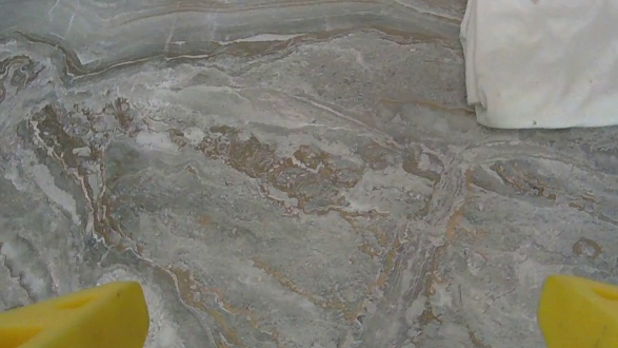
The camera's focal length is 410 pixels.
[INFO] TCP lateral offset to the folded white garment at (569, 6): Right: 15.6 cm
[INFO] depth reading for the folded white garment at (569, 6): 27.6 cm
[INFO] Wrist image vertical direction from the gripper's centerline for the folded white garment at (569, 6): Up
